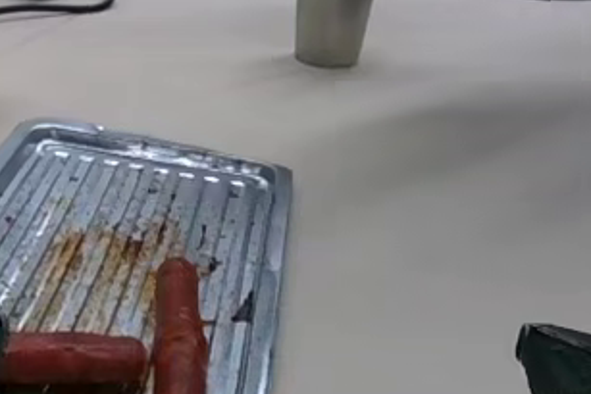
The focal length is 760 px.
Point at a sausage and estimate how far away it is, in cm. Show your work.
Pixel: (179, 354)
Edges: (154, 352), (206, 352)
Apparent span = 206 - 154 = 52 px
Real span ~ 1.7 cm
Depth = focal length * real span / apparent span = 760 * 1.7 / 52 = 24.8 cm
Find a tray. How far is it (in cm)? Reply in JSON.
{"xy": [54, 239], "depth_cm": 32.1}
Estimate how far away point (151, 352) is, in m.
0.263
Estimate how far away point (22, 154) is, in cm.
37.7
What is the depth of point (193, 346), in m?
0.256
